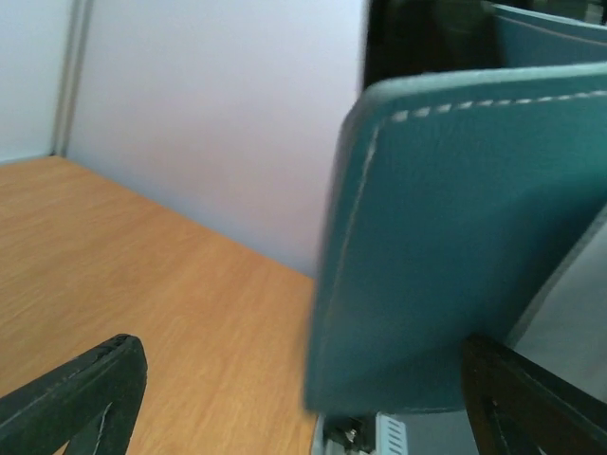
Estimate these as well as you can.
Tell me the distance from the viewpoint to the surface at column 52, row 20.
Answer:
approx. 27.9 inches
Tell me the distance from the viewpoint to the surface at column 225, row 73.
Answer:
approx. 28.9 inches
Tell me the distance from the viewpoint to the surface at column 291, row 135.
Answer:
approx. 29.3 inches
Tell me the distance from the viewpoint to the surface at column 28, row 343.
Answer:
approx. 16.3 inches
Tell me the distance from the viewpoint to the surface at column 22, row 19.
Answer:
approx. 25.8 inches
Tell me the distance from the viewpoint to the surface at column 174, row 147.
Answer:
approx. 31.4 inches
